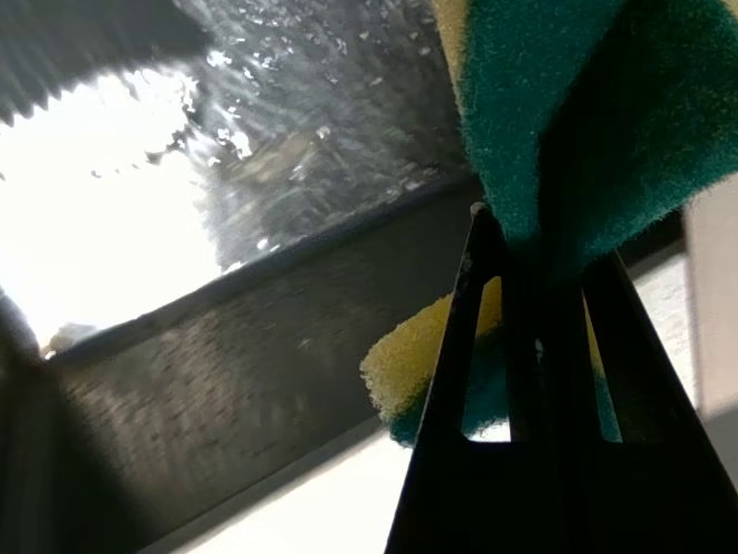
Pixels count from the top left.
Relative to the camera, point (335,3) sits at a depth of forty-eight centimetres.
Relative to the camera, point (688,246) sits at a depth of thirty-six centimetres.
Relative to the camera, point (8,362) sits at a depth of forty-five centimetres.
Relative to the camera, point (286,79) sits at a depth of forty-eight centimetres.
Relative to the camera, point (409,152) sits at a depth of fifty-three centimetres.
Relative to the camera, point (333,112) sits at a depth of fifty centimetres.
The distance between the lens and point (298,417) is thirty-five centimetres.
